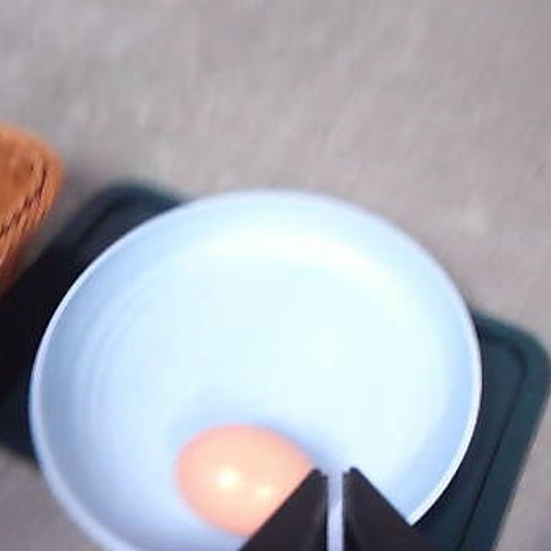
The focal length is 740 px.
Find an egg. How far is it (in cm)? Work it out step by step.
Position in the image: (236, 469)
Edges: (195, 512), (274, 433)
Span in the image = √((274 - 195)² + (512 - 433)²) = 112 px
Physical span ≈ 4.5 cm
Distance from the camera = focal length · physical span / span in the image = 740 · 4.5 / 112 = 29.7 cm
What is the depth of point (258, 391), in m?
0.354
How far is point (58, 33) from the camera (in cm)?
51.3
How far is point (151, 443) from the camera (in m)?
0.335
